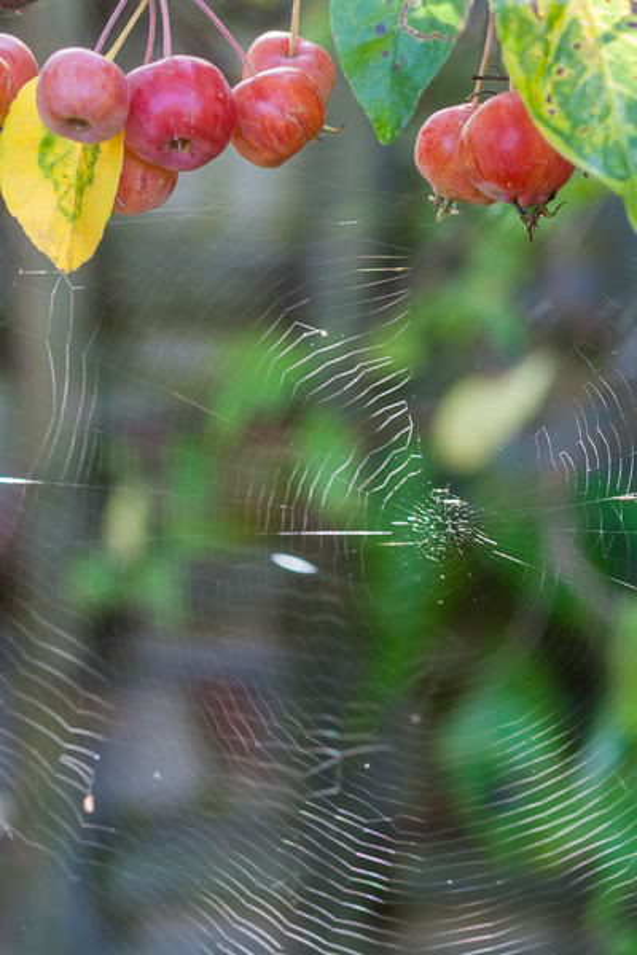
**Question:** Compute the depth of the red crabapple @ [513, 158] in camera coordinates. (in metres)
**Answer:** 0.263m

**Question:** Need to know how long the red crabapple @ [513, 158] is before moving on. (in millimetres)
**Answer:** 27mm

